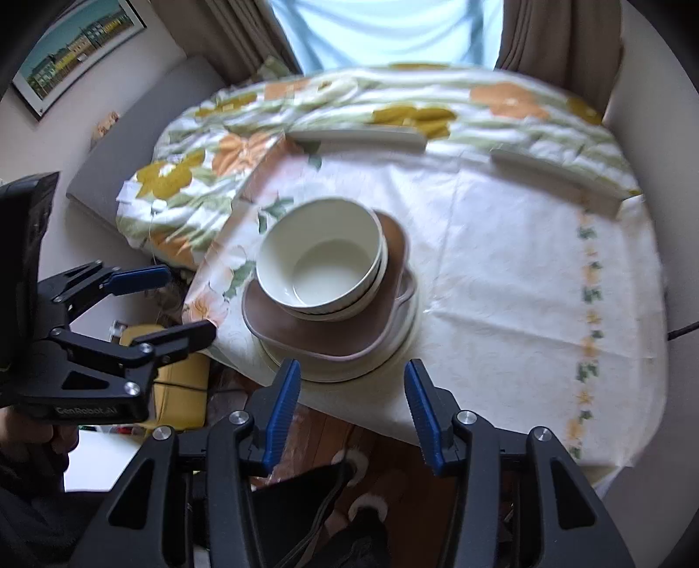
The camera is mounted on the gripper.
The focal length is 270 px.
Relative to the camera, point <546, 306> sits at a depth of 0.259 m.
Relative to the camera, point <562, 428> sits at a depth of 0.198 m.
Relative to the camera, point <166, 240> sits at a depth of 0.721 m.
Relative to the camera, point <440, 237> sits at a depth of 0.323 m.
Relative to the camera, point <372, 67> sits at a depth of 0.841 m.
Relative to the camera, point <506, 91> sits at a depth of 0.645 m.
